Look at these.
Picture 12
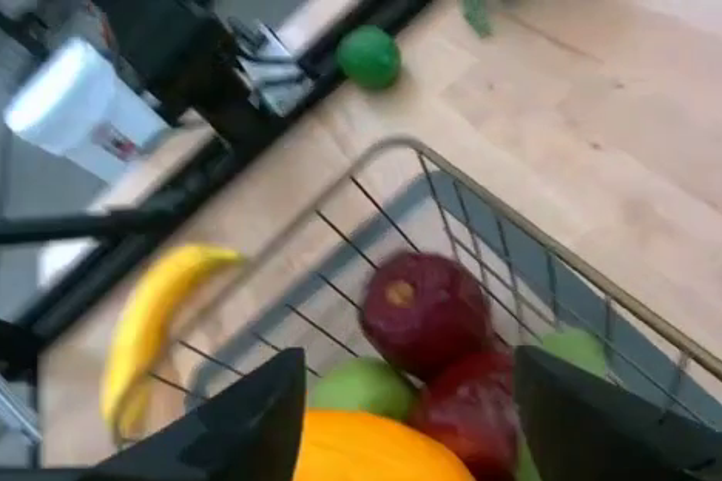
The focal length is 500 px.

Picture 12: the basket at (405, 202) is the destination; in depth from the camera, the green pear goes farther
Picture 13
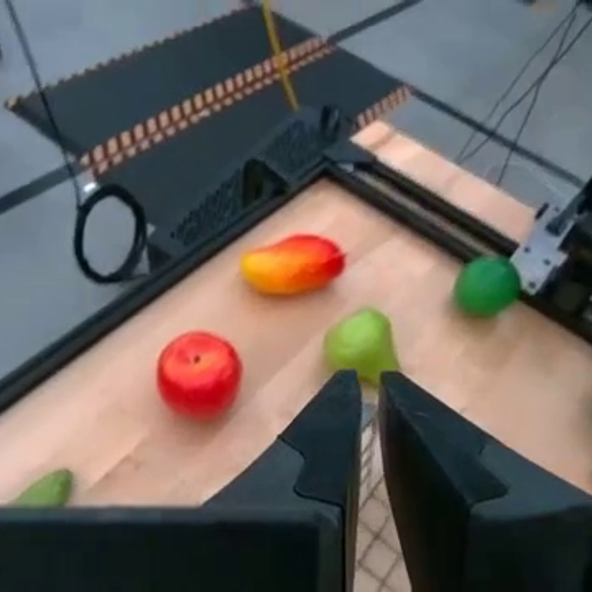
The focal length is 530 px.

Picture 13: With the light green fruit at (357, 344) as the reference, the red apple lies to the left in the picture.
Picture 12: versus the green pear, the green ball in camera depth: farther
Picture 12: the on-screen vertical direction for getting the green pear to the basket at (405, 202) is up
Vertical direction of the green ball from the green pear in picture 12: up
